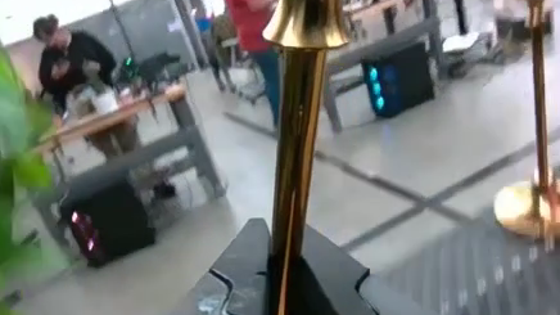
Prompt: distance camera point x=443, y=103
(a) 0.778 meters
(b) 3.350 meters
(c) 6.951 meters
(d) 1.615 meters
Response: (b)

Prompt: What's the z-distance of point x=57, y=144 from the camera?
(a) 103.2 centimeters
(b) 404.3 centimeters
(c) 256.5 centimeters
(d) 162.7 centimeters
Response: (c)

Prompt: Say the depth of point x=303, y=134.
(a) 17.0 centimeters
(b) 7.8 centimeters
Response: (b)

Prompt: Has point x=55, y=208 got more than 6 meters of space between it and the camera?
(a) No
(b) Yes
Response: (a)

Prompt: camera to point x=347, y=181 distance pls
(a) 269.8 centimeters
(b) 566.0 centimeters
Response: (a)

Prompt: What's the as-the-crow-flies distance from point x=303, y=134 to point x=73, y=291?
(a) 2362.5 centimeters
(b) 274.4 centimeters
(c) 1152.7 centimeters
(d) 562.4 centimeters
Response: (b)

